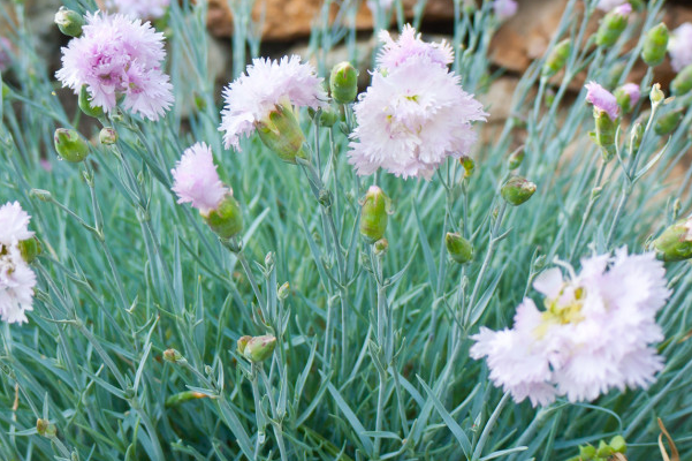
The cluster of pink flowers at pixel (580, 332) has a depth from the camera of 27.7 cm.
